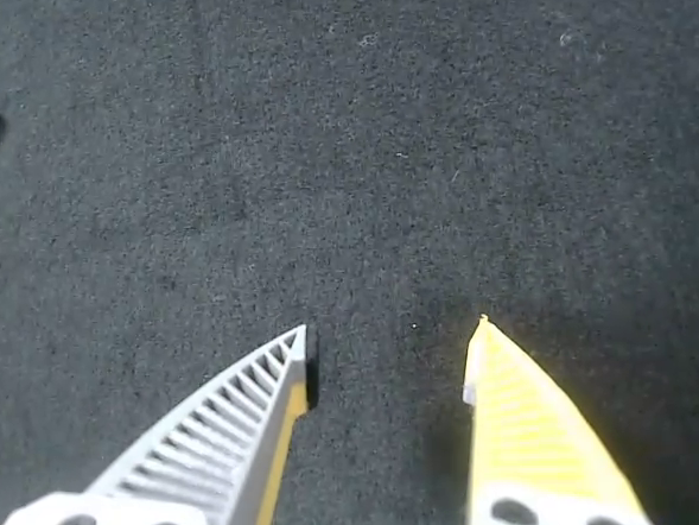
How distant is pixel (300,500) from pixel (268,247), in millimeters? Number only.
78
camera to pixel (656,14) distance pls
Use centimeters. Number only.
16.1
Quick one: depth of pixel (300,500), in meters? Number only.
0.149
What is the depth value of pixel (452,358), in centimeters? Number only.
14.8
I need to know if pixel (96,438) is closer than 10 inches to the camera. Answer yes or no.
yes
